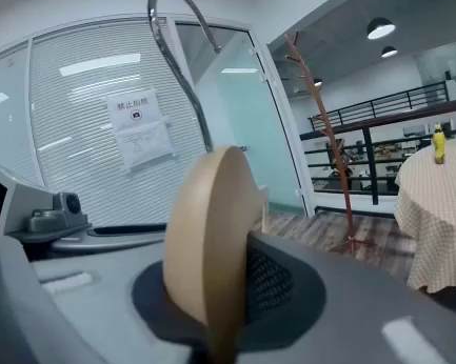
Looking through the camera, the coat rack @ x=331, y=135 is about 2.8 ft away.
Along the camera's viewing axis, the spot at pixel x=281, y=201 is 7.2 ft out.
The direct distance between the coat rack @ x=331, y=135 and the spot at pixel x=324, y=218 works out to 4.2 ft.
Looking through the camera, the spot at pixel x=349, y=100 is about 17.1 ft away.
